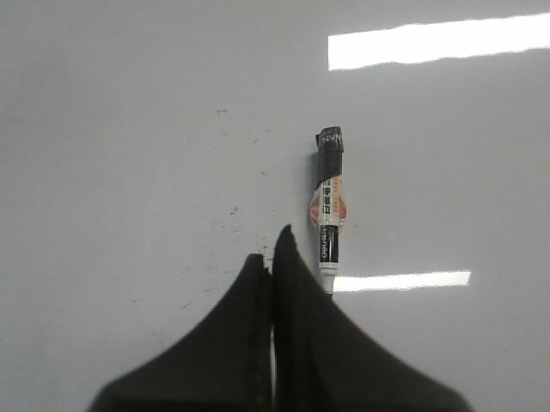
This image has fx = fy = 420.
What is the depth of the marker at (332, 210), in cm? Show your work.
Actual size ≈ 2.9 cm
Edges: (309, 210), (345, 210)
Size in pixels = 345 - 309 = 36 px
Distance from the camera = focal length · actual size / size in pixels = 420 · 2.9 / 36 = 33.8 cm
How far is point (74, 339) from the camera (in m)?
0.33
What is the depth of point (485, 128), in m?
0.36
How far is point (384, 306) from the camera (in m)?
0.33
